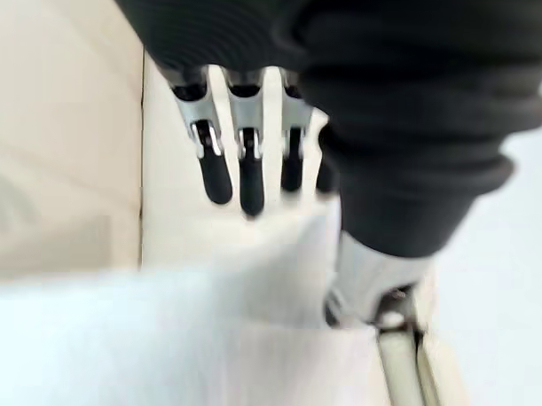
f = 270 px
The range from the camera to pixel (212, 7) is six centimetres.
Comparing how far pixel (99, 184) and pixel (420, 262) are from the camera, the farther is pixel (99, 184).
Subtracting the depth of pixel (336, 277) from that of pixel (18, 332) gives five centimetres.
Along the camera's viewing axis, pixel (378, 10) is four centimetres out.
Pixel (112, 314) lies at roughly seventeen centimetres from the camera.
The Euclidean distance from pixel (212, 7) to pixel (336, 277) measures ten centimetres.
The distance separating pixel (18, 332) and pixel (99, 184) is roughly twenty-five centimetres.
